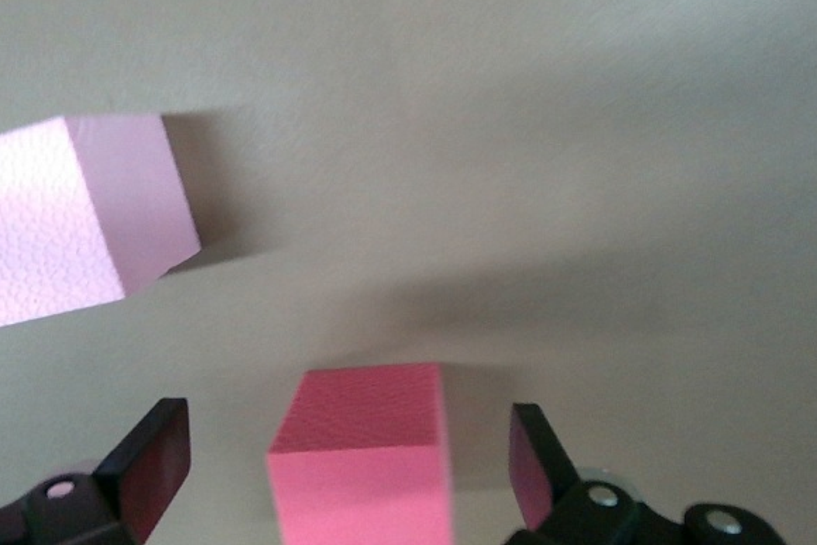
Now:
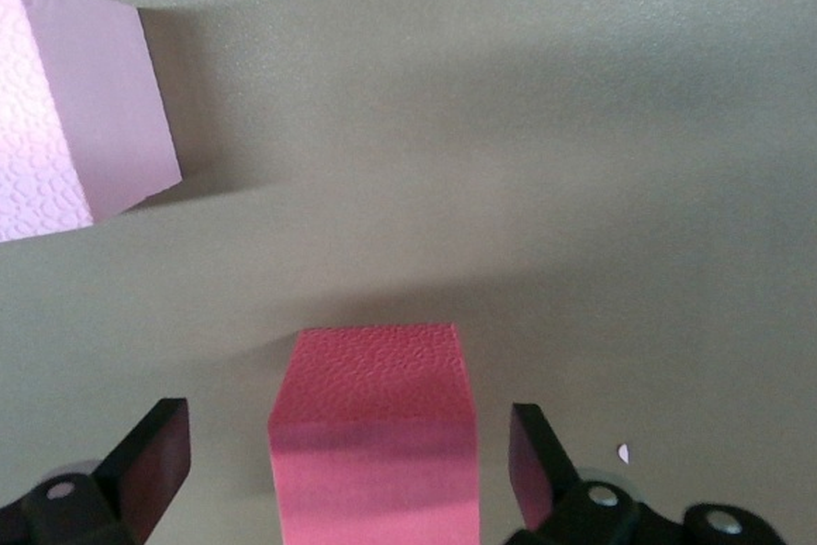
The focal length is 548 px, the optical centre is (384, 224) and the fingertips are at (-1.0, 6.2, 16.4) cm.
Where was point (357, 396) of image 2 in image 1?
[342, 429]
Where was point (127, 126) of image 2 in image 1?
[153, 213]
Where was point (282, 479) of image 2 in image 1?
[280, 498]
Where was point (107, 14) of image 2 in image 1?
[136, 128]
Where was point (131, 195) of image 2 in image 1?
[157, 269]
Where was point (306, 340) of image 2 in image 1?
[307, 380]
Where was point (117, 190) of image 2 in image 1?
[145, 267]
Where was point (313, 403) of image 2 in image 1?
[307, 435]
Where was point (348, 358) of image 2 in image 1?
[340, 396]
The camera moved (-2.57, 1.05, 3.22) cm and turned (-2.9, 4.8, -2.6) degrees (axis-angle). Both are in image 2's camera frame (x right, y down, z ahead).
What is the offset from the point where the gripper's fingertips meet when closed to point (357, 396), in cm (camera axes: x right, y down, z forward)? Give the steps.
In image 1: (342, 429)
Lens distortion: small
Without the rotation = (342, 429) rotated by (2.9, -4.8, 2.6) degrees = (288, 397)
Parallax in x = 288 - 357 = -69 px
Pixels from centre = 288 - 384 = -96 px
Depth = (focal length × move right - pixels from centre × move ahead) / parallax = (548 × (-2.57) - (-96) × 3.22) / (-69) = (-1408.36 - (-309.12)) / (-69) = -1099.24 / (-69) = 15.9 cm
Right of the camera = (x - centre x) × depth / focal length = (357 - 384) × 15.9 / 548 = -0.8 cm
Down from the camera = (y - centre y) × depth / focal length = (396 - 224) × 15.9 / 548 = 5.0 cm
From the fingertips = (right, down, depth) - fingertips = (-0.8, 5.0, 15.9) - (-1.0, 6.2, 16.4) = (0.2, -1.2, -0.5) cm
Is that point where the fingertips would close? maybe
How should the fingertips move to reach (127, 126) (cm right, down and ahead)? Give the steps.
In image 1: (153, 213)
Lens distortion: small
Without the rotation = (153, 213) rotated by (2.9, -4.8, 2.6) degrees = (97, 172)
Parallax in y = 172 - 126 = 46 px
Pixels from centre = 172 - 224 = -52 px
Depth = (focal length × move down - pixels from centre × move ahead) / parallax = (548 × 1.05 - (-52) × 3.22) / 46 = (575.4 - (-167.44)) / 46 = 742.84 / 46 = 16.1 cm
Right of the camera = (x - centre x) × depth / focal length = (127 - 384) × 16.1 / 548 = -7.6 cm
Down from the camera = (y - centre y) × depth / focal length = (126 - 224) × 16.1 / 548 = -2.9 cm
From the fingertips = (right, down, depth) - fingertips = (-7.6, -2.9, 16.1) - (-1.0, 6.2, 16.4) = (-6.6, -9.1, -0.3) cm
Is that point where the fingertips would close? no
